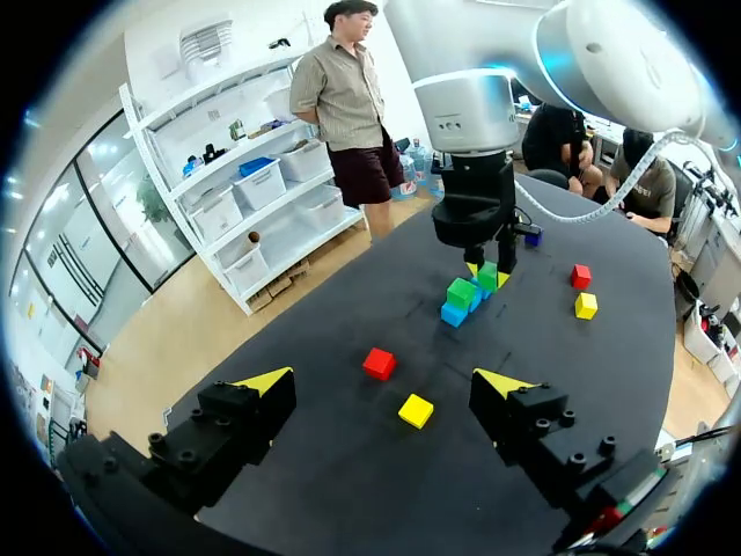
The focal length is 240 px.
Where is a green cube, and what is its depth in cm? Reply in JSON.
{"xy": [461, 292], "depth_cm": 31.9}
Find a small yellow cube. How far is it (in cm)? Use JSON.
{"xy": [415, 411], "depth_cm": 25.1}
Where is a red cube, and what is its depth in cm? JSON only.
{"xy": [379, 364], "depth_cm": 30.3}
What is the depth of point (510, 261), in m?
0.28
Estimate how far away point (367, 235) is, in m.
1.84
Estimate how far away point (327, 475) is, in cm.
23.2
